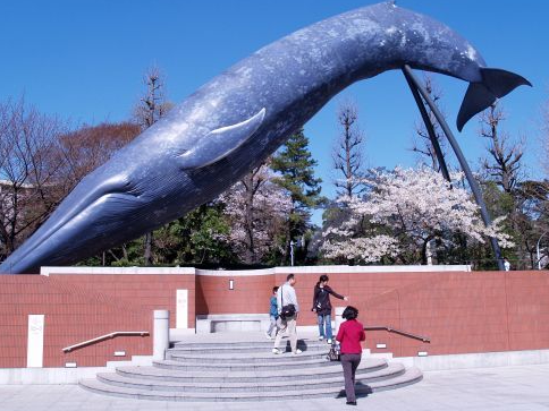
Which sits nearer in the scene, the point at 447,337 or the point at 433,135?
the point at 447,337

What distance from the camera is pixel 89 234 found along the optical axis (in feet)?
39.7

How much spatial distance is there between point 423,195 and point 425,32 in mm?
8154

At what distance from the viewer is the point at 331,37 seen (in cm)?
1371

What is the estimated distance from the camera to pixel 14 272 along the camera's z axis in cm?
1241

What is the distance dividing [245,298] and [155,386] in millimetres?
9378

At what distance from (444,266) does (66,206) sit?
411 inches

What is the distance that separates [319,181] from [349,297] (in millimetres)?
20256

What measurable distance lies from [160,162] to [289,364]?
4.88m

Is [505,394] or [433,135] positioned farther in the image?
[433,135]

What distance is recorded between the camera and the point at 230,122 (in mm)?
12366

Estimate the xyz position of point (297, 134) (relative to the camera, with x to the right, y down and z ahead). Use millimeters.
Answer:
(1433, -4407, 35848)

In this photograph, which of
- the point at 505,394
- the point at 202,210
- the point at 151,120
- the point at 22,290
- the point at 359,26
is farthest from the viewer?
the point at 202,210

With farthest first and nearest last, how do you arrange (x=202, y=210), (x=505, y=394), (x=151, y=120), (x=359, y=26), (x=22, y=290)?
(x=202, y=210) > (x=151, y=120) > (x=359, y=26) > (x=22, y=290) > (x=505, y=394)

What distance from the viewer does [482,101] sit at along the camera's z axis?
1569 cm

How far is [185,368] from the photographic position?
10.4 m

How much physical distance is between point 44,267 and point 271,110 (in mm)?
6206

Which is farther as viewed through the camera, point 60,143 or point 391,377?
point 60,143

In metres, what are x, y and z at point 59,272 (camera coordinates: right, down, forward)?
(-5.19, 1.62, 14.13)

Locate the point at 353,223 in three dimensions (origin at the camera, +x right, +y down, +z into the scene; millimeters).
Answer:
(3329, 766, 24543)

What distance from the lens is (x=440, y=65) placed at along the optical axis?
49.4 ft

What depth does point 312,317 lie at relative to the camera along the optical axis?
645 inches

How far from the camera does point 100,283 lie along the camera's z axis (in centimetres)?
1526
